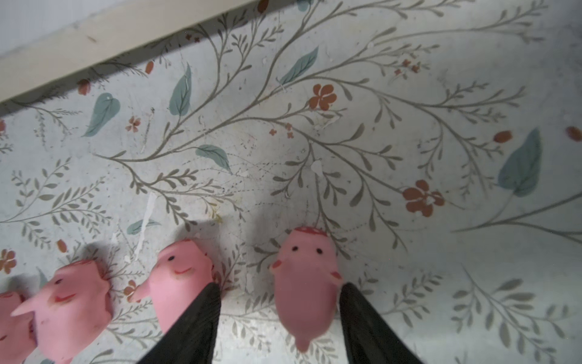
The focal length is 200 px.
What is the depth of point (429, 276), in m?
0.106
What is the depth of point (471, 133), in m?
0.107
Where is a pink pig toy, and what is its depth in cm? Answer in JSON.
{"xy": [69, 305], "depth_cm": 11.1}
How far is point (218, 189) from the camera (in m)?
0.126
